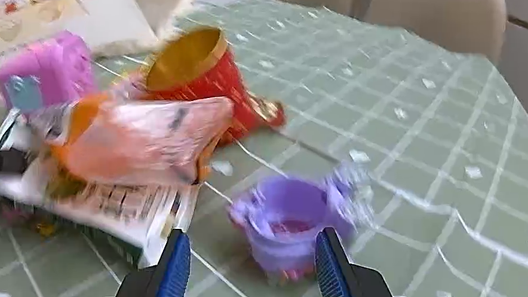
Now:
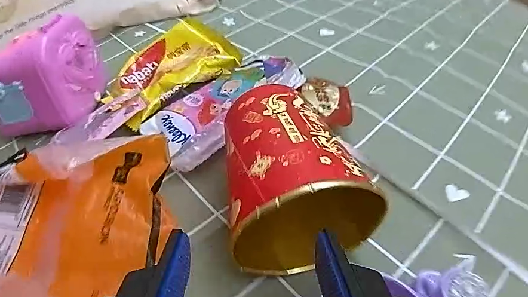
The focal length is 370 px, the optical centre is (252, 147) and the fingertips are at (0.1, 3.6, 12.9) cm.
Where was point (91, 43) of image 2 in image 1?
[88, 58]
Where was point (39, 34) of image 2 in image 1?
[54, 43]
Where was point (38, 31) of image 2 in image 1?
[53, 42]
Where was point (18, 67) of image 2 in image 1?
[36, 65]
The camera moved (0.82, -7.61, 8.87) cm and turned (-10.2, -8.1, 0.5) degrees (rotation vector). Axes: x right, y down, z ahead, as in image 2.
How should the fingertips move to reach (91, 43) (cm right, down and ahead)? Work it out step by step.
Same point in image 1: (88, 58)
Lens distortion: noticeable, but triangulation still works here
Without the rotation = (88, 58) rotated by (10.2, 8.1, -0.5) degrees = (139, -8)
Parallax in y = -8 - 43 = -51 px
Pixels from centre = -8 - 147 = -155 px
Depth = (focal length × move down - pixels from centre × move ahead) / parallax = (370 × (-7.61) - (-155) × 8.87) / (-51) = (-2815.7 - (-1374.85)) / (-51) = -1440.85 / (-51) = 28.3 cm
Right of the camera ≈ -13.7 cm
Down from the camera ≈ -8.9 cm
From the fingertips = (right, down, depth) - fingertips = (-13.7, -8.9, 28.3) - (0.1, 3.6, 12.9) = (-13.8, -12.5, 15.4) cm
Between the fingers? no
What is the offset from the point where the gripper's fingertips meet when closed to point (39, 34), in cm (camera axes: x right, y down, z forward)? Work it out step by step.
Same point in image 1: (54, 43)
Lens distortion: noticeable, but triangulation still works here
Without the rotation = (54, 43) rotated by (10.2, 8.1, -0.5) degrees = (105, -22)
Parallax in x = 105 - 39 = 66 px
Pixels from centre = 105 - 252 = -147 px
Depth = (focal length × move right - pixels from centre × move ahead) / parallax = (370 × 0.82 - (-147) × 8.87) / 66 = (303.4 - (-1303.89)) / 66 = 1607.29 / 66 = 24.4 cm
Right of the camera ≈ -16.5 cm
Down from the camera ≈ -8.9 cm
From the fingertips = (right, down, depth) - fingertips = (-16.5, -8.9, 24.4) - (0.1, 3.6, 12.9) = (-16.6, -12.5, 11.5) cm
Between the fingers? no
